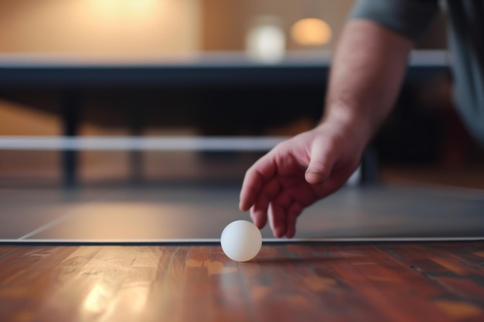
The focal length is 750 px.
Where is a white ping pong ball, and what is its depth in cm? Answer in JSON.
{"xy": [241, 240], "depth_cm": 71.2}
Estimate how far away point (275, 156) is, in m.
0.804
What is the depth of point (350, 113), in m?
0.882
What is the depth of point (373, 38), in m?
0.991
